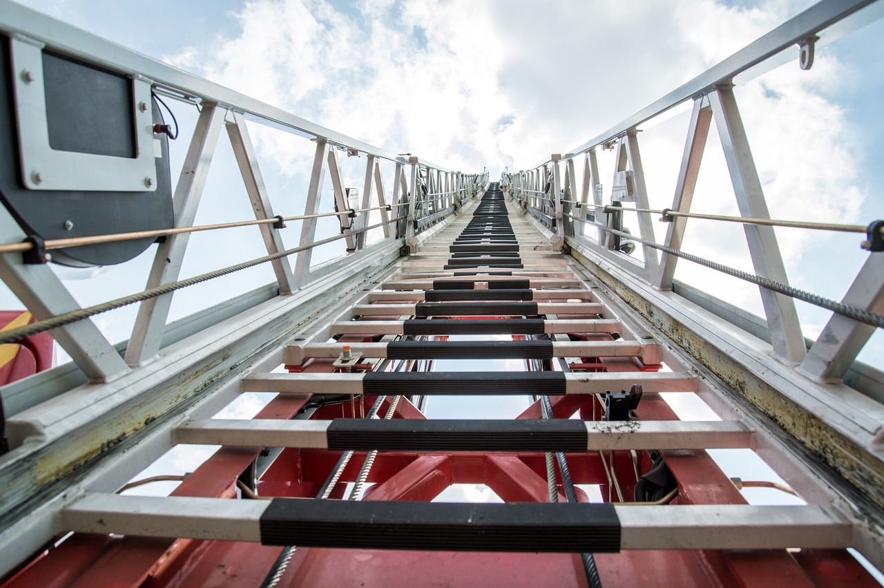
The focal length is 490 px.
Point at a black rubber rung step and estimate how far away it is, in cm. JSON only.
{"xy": [443, 524], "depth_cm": 43.0}
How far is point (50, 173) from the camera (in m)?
0.462
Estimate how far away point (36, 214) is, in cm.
45.8
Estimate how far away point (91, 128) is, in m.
0.507
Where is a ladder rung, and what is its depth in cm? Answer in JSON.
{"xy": [463, 525], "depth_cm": 42.9}
